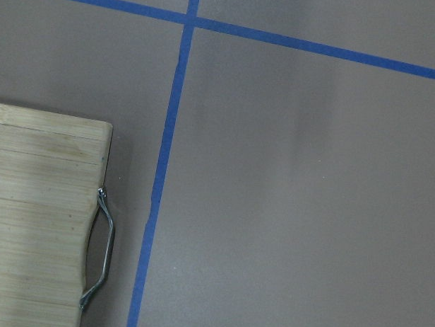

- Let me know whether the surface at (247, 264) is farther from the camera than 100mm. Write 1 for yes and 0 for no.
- 1
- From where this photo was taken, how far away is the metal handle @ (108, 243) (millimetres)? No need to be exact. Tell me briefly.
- The metal handle @ (108, 243) is at a depth of 322mm.
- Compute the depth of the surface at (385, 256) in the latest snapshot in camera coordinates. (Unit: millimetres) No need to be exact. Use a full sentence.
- The depth of the surface at (385, 256) in the latest snapshot is 344mm.
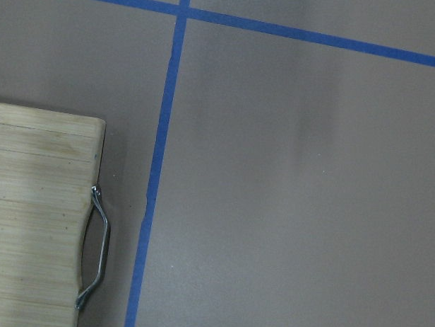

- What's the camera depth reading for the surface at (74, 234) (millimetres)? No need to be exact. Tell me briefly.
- Measured from the camera, the surface at (74, 234) is 303mm away.
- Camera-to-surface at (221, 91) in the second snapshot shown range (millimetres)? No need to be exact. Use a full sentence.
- The surface at (221, 91) in the second snapshot shown lies at roughly 321mm from the camera.
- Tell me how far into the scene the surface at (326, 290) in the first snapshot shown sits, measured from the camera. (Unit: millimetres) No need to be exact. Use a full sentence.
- The distance from the camera to the surface at (326, 290) in the first snapshot shown is 341mm.
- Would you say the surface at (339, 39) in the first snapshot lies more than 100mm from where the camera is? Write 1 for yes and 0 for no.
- 1
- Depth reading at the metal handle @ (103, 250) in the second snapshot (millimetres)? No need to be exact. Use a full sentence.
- The camera's distance to the metal handle @ (103, 250) in the second snapshot comes out to 318mm.
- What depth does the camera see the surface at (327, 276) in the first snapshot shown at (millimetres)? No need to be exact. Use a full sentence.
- Relative to the camera, the surface at (327, 276) in the first snapshot shown sits at a depth of 341mm.
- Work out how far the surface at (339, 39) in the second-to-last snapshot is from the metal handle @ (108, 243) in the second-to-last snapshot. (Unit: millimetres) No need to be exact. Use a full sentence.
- The real-world distance between the surface at (339, 39) in the second-to-last snapshot and the metal handle @ (108, 243) in the second-to-last snapshot is approximately 313mm.
